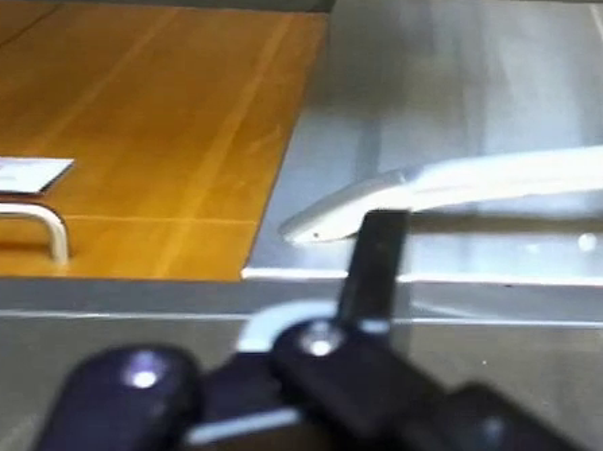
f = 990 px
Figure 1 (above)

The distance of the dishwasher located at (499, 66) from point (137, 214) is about 40 cm.
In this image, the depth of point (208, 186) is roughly 71 cm.
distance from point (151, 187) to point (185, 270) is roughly 13 cm
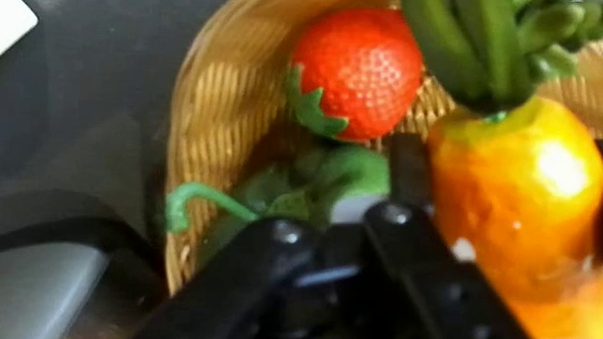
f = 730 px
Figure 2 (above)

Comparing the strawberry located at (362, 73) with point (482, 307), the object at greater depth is the strawberry located at (362, 73).
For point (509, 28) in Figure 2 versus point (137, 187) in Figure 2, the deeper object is point (137, 187) in Figure 2.
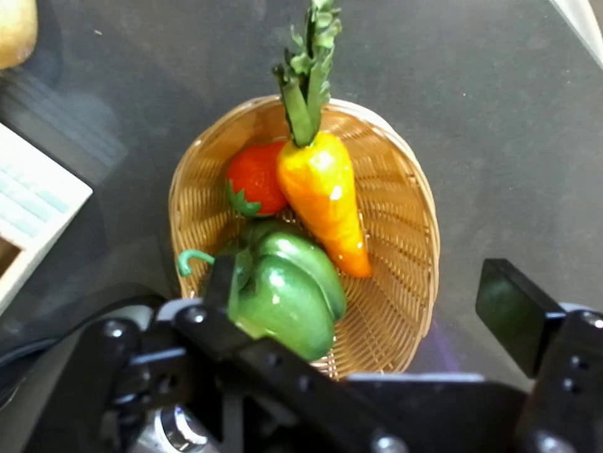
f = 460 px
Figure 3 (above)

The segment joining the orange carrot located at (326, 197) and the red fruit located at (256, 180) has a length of 5 cm.
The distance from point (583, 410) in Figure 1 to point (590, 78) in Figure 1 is 46 cm.
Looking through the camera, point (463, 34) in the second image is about 14 cm away.
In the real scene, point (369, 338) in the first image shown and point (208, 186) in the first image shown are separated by 59 cm, point to point.
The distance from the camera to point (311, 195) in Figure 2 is 24 cm.
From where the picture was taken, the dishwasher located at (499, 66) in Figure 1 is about 90 cm away.
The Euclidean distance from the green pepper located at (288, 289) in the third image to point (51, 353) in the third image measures 19 cm.
